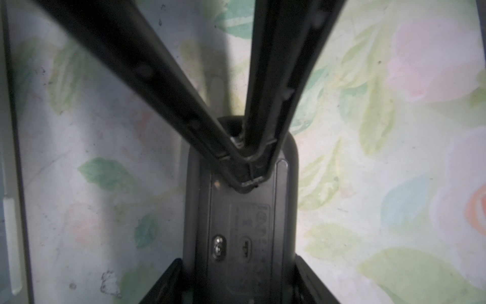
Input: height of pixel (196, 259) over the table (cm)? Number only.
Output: 2.5
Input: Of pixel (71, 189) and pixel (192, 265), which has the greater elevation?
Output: pixel (192, 265)
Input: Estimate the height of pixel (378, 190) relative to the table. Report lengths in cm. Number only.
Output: 0.0
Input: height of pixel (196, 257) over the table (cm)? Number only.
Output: 2.5
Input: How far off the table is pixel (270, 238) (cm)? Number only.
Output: 2.4
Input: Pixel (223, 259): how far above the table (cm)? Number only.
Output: 2.5
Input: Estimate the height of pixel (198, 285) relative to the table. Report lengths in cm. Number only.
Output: 2.5
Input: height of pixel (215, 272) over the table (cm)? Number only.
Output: 2.6
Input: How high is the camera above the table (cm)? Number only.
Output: 9.7
